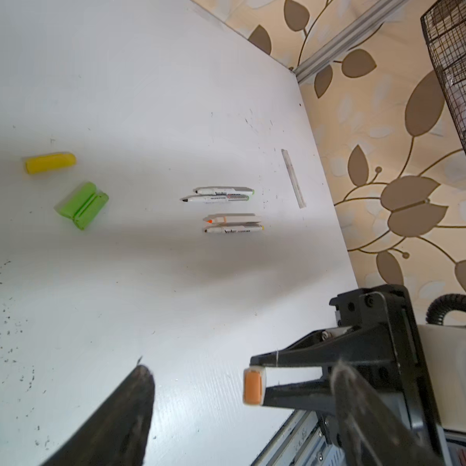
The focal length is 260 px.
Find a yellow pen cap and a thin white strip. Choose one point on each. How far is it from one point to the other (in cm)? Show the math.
Yellow pen cap: pixel (51, 162), depth ~ 24.4 cm
Thin white strip: pixel (292, 178), depth ~ 60.1 cm
Difference in the image plane ~ 29.9 cm
Depth difference = 60.1 - 24.4 = 35.7 cm
Distance = sqrt(difference in the image plane**2 + depth difference**2) = sqrt(29.9**2 + 35.7**2) = 46.6 cm
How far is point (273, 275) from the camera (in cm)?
46.2
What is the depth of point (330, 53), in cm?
76.2
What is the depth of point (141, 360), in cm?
26.6
